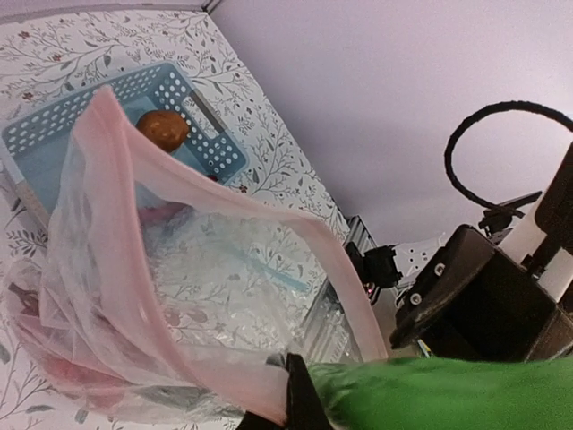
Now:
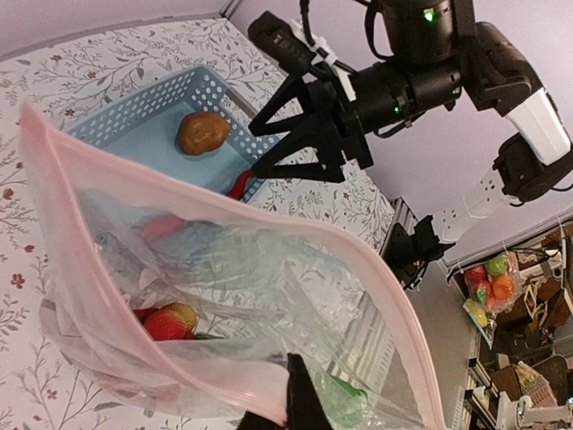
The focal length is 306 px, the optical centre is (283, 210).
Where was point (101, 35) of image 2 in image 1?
[74, 15]
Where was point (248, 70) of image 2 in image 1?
[219, 69]
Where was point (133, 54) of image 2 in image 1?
[104, 39]
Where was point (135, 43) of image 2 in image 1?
[107, 28]
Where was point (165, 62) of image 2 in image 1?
[134, 52]
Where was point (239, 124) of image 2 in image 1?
[199, 128]
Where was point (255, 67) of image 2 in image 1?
[227, 67]
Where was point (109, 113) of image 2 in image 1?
[64, 104]
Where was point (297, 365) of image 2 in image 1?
on the gripper
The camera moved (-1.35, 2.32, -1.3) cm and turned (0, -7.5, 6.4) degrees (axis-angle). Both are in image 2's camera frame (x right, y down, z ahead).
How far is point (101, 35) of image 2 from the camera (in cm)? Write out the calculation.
Match in image 1: (74, 15)
Lens distortion: too large to triangulate
Depth ≈ 43.3 cm
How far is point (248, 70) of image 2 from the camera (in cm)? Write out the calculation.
Match in image 1: (219, 69)
Lens distortion: too large to triangulate
Depth ≈ 65.4 cm
